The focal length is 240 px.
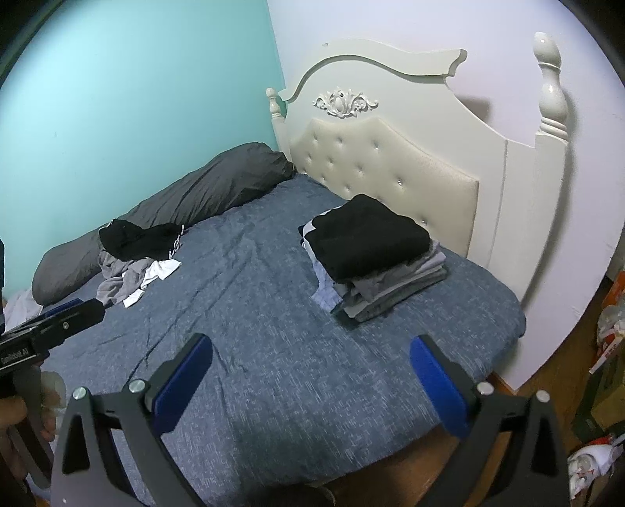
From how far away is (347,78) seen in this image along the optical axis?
0.61 m

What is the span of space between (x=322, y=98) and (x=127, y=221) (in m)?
1.15

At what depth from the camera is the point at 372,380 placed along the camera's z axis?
0.39 meters

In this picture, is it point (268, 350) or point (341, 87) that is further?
point (341, 87)

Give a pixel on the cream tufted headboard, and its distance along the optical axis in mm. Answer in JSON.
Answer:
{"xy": [391, 164], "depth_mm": 653}

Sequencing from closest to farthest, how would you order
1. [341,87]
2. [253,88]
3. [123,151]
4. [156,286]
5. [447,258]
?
[447,258] → [341,87] → [156,286] → [123,151] → [253,88]

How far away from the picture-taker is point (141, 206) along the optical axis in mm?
1081

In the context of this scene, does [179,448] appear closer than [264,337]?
Yes

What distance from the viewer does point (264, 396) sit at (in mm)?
411

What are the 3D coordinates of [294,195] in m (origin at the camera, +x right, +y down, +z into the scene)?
(-0.079, -0.352, 1.106)

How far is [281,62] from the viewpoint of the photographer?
1056mm

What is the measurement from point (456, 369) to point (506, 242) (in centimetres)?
53.1

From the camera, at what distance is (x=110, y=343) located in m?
0.58

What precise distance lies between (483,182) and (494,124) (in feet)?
0.55

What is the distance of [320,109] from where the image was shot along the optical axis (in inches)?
32.95

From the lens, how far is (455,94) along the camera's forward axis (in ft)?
1.38

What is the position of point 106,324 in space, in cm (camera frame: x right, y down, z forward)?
(-77.0, 20.7, 65.1)

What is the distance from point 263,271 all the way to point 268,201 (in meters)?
0.53
